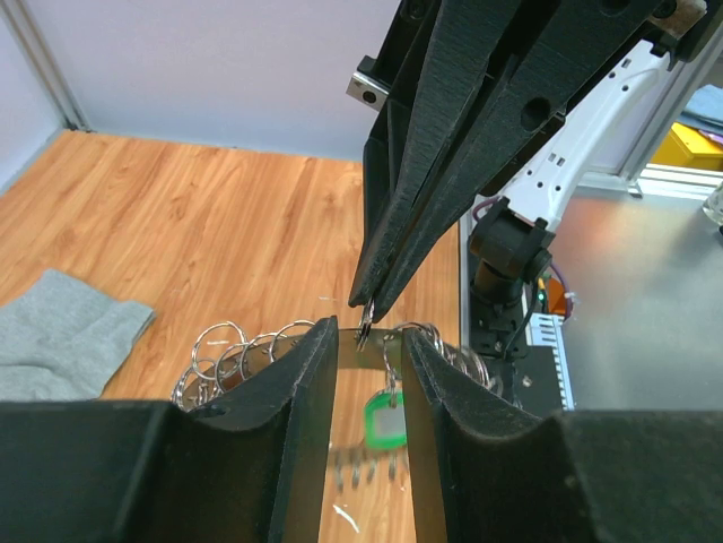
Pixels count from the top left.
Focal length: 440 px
closer to camera (the spot at pixel (x=536, y=201) vs the spot at pixel (x=437, y=88)): spot at pixel (x=437, y=88)
camera distance the spot at pixel (x=497, y=232) minus the spot at pixel (x=460, y=199) (mm): 352
true distance the spot at pixel (x=261, y=329) to the spot at pixel (x=247, y=162) (mm): 338
measured depth of the spot at pixel (x=261, y=329) (mm): 551
the spot at pixel (x=247, y=162) depth estimate (mm): 753
the spot at pixel (x=668, y=402) depth (mm): 514
